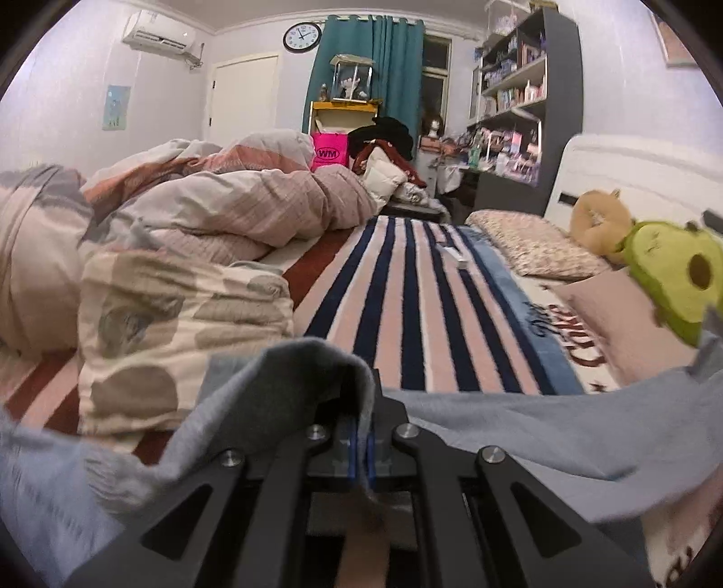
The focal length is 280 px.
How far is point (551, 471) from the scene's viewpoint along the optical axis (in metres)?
0.178

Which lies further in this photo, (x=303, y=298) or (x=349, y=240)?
(x=349, y=240)

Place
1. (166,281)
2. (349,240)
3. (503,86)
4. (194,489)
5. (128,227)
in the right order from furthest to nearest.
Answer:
(503,86) → (349,240) → (128,227) → (166,281) → (194,489)

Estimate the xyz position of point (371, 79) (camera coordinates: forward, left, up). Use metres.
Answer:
(1.986, -0.117, 2.131)

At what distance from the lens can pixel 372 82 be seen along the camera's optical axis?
2.031 m

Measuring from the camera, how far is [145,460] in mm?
170

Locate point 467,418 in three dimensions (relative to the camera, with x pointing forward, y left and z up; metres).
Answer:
(0.243, -0.108, -0.113)

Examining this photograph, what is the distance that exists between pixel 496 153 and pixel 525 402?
2.051 metres

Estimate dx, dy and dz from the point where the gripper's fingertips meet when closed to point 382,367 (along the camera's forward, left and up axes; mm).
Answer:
(219, -31, -45)

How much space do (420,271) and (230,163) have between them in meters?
0.524

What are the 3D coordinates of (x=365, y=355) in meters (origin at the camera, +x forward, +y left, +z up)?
(0.366, -0.009, -0.068)

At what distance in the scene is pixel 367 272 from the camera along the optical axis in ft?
2.019

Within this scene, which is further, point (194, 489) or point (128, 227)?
point (128, 227)

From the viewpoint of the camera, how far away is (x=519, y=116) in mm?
1220

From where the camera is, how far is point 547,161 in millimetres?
1035

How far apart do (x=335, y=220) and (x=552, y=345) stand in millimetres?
630

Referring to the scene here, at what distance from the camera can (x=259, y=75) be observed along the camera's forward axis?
211.6cm

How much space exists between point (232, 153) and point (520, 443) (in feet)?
2.451

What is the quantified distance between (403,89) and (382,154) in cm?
119.0

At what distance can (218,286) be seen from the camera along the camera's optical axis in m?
0.298

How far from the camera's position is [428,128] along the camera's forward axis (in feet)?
7.726

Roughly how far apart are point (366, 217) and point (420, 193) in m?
0.994

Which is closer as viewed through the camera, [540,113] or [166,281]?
[166,281]

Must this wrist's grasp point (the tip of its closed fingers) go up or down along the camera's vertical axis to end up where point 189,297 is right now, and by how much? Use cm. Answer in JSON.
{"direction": "up", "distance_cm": 4.2}

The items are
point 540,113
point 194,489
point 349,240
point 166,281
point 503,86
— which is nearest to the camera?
point 194,489

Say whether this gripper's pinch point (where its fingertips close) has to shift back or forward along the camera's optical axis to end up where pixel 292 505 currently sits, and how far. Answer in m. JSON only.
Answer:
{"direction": "back", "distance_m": 0.083}

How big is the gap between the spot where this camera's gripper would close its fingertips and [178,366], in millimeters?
213
